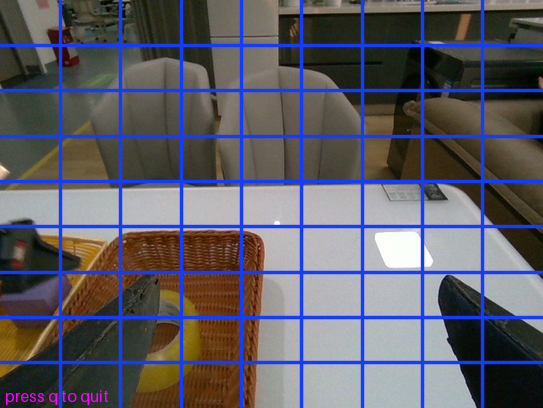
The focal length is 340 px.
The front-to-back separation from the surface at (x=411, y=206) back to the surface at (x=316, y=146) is 32.7 cm.
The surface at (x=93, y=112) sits 117.7 cm from the camera.
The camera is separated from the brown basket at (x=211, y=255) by 53.8 cm.
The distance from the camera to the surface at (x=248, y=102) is 101.1 cm.
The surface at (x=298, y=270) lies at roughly 57.7 cm from the camera.
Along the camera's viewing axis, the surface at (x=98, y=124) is 118.5 cm out.
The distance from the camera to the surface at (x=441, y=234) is 68.6 cm.
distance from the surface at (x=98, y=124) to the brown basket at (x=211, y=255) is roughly 90.6 cm
